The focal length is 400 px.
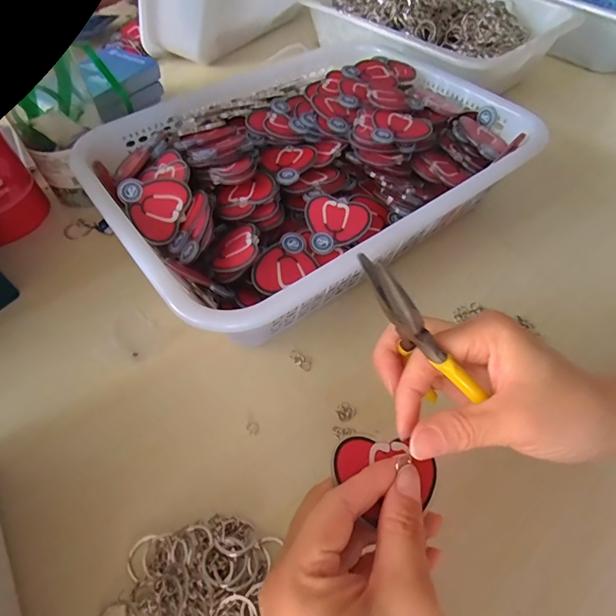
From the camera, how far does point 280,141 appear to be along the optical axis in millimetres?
362

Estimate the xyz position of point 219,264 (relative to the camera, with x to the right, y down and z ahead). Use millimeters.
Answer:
(-66, -32, 298)

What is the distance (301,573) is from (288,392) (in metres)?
0.152

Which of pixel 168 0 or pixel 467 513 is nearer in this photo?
pixel 467 513

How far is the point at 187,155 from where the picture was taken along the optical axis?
0.336 m

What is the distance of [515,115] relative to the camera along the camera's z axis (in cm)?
36.9

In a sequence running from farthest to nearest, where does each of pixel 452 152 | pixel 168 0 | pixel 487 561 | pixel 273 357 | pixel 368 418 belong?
pixel 168 0, pixel 452 152, pixel 273 357, pixel 368 418, pixel 487 561

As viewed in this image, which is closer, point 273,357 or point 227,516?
point 227,516

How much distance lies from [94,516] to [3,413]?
0.098 m

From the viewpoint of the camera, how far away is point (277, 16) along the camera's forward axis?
64.1 cm

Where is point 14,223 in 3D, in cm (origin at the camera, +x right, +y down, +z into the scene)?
(-27.8, -8.1, 38.2)

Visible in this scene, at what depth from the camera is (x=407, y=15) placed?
0.509 m

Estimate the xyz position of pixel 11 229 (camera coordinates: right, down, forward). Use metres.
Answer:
(-0.282, -0.075, 0.383)

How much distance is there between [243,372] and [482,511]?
0.592ft

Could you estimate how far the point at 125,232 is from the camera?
11.08 inches

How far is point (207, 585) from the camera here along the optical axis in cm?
21.1

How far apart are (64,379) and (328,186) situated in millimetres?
258

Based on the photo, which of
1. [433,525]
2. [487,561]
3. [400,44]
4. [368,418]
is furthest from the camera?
[400,44]

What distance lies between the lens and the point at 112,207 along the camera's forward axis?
0.299 m

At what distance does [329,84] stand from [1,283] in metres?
0.346

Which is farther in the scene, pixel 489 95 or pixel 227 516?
pixel 489 95

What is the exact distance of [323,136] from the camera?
354 millimetres

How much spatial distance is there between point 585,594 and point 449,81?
16.74 inches
